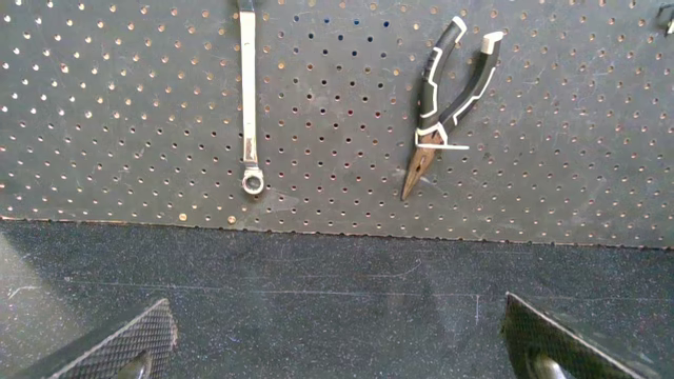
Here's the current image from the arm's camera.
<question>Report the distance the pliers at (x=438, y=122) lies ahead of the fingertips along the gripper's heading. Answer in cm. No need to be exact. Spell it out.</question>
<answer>twenty-five centimetres</answer>
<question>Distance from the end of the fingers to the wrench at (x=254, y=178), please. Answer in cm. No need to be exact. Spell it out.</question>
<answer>twenty-seven centimetres</answer>
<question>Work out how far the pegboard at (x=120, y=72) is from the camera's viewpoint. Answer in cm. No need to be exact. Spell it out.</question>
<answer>thirty-one centimetres</answer>
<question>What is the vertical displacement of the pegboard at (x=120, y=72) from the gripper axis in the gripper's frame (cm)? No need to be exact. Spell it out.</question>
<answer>up three centimetres</answer>
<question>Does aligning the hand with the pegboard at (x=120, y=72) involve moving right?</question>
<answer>no</answer>
